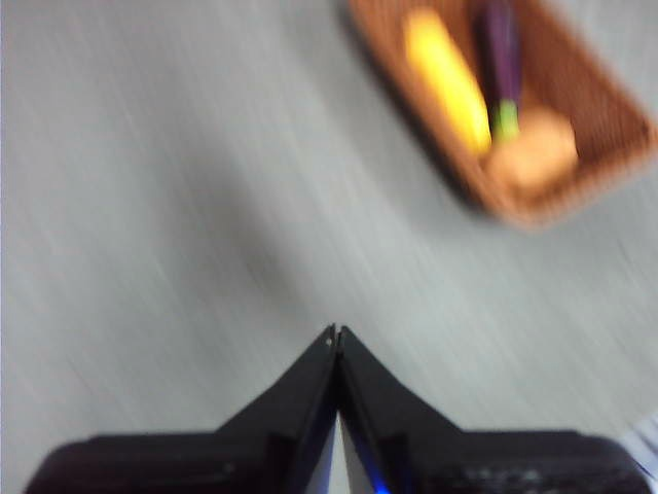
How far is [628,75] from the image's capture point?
509 mm

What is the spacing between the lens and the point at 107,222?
39.3 cm

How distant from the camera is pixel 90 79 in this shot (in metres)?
0.452

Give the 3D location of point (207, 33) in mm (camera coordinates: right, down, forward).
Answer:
(-136, -225, 492)

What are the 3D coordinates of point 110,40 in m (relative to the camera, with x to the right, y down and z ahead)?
(-0.228, -0.209, 0.474)

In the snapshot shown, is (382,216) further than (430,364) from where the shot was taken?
Yes

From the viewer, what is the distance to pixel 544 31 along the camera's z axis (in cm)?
44.7

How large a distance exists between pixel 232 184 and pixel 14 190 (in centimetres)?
17.9

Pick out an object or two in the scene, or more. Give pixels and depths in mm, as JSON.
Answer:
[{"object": "orange-brown potato", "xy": [535, 154], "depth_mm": 433}, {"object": "brown wicker basket", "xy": [600, 114], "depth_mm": 434}, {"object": "purple eggplant", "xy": [501, 57], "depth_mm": 464}]

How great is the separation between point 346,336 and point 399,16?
449 millimetres

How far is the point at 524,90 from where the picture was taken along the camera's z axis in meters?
0.477

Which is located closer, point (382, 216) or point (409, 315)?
point (409, 315)

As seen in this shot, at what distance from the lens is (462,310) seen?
0.401 m

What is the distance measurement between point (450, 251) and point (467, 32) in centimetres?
24.8

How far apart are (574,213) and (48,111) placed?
505 mm

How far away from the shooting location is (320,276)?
397mm

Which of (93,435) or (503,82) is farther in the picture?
(503,82)

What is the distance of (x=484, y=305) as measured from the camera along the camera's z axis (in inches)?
15.98
